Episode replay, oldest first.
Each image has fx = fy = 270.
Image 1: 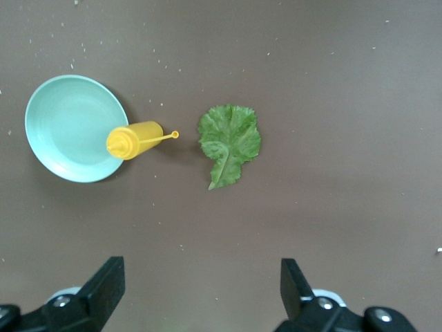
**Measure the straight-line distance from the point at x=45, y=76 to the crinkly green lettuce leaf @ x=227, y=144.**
The point at x=45, y=76 and the crinkly green lettuce leaf @ x=227, y=144 sit about 36.8 cm from each other.

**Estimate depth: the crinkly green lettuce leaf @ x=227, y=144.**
The range from the camera to the crinkly green lettuce leaf @ x=227, y=144 is 51.0 cm.

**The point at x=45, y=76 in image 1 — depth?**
The camera is separated from the point at x=45, y=76 in image 1 by 49.9 cm.

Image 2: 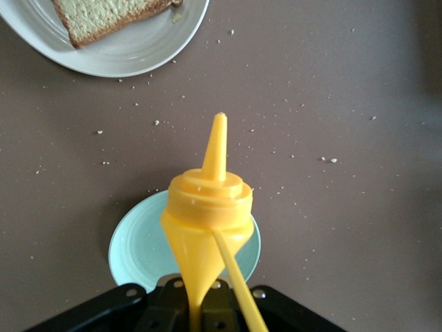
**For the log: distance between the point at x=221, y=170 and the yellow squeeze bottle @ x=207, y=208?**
The vector from the point at x=221, y=170 to the yellow squeeze bottle @ x=207, y=208 has a length of 1.7 cm.

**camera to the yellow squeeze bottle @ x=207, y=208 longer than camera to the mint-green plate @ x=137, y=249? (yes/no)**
No.

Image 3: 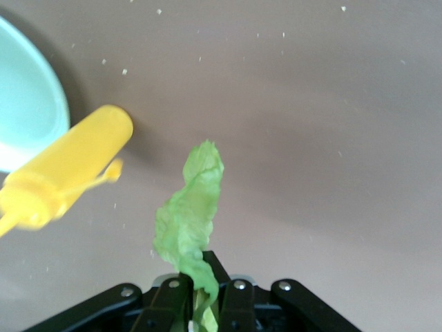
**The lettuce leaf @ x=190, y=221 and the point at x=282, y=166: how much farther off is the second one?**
Compared with the lettuce leaf @ x=190, y=221, the point at x=282, y=166 is farther from the lens by 18.2 cm.

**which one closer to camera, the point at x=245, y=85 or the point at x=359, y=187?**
Comparing the point at x=245, y=85 and the point at x=359, y=187, the smaller distance from the camera belongs to the point at x=245, y=85.

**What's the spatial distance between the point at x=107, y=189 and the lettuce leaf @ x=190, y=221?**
Between the point at x=107, y=189 and the lettuce leaf @ x=190, y=221, the distance is 27.8 cm.

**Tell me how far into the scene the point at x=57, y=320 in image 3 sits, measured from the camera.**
The range from the camera to the point at x=57, y=320 in image 3 is 9.3 cm.

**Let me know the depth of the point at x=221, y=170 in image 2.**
The point at x=221, y=170 in image 2 has a depth from the camera of 11.2 cm.

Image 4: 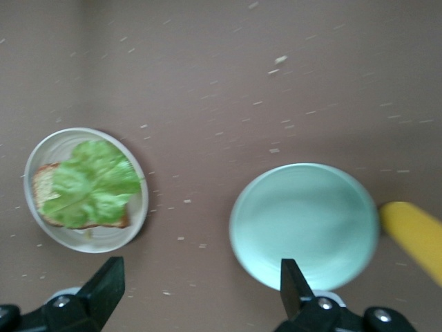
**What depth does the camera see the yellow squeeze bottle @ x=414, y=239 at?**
The image puts the yellow squeeze bottle @ x=414, y=239 at a depth of 29.3 cm.

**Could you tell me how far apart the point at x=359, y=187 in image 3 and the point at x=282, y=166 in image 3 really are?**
The vector from the point at x=359, y=187 in image 3 to the point at x=282, y=166 in image 3 has a length of 10.1 cm.

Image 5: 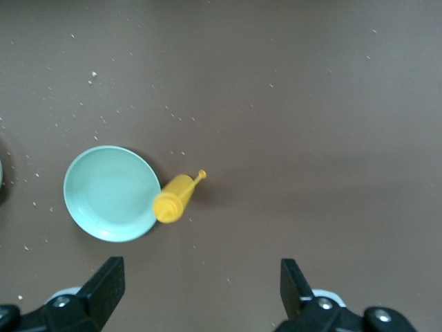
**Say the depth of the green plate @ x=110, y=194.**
The depth at the green plate @ x=110, y=194 is 55.2 cm.

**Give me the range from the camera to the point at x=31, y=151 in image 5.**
Seen from the camera, the point at x=31, y=151 in image 5 lies at a depth of 54.5 cm.

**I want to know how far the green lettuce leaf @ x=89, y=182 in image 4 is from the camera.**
Relative to the camera, the green lettuce leaf @ x=89, y=182 in image 4 sits at a depth of 40.5 cm.

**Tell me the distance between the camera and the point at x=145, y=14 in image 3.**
The estimated depth of the point at x=145, y=14 in image 3 from the camera is 25.0 cm.

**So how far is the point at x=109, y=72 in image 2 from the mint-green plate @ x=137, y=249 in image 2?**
distance from the point at x=109, y=72 in image 2 to the mint-green plate @ x=137, y=249 in image 2 is roughly 22.4 cm

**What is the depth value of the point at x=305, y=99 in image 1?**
Judging by eye, the point at x=305, y=99 in image 1 is 49.5 cm from the camera.

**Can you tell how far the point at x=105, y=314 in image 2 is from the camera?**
The distance from the camera to the point at x=105, y=314 in image 2 comes out to 9.6 cm.

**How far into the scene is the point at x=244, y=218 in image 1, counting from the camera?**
The estimated depth of the point at x=244, y=218 in image 1 from the camera is 55.4 cm.

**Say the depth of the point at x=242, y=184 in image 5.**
The depth at the point at x=242, y=184 in image 5 is 54.5 cm.

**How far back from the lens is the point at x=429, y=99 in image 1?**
The range from the camera to the point at x=429, y=99 in image 1 is 48.8 cm.

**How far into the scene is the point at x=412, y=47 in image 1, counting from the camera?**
Measured from the camera, the point at x=412, y=47 in image 1 is 46.9 cm away.

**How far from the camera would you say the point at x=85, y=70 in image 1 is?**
The estimated depth of the point at x=85, y=70 in image 1 from the camera is 49.4 cm.

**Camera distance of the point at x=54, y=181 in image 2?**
From where the picture was taken, the point at x=54, y=181 in image 2 is about 31.1 cm away.

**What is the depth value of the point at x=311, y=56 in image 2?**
The point at x=311, y=56 in image 2 appears at a camera distance of 31.9 cm.

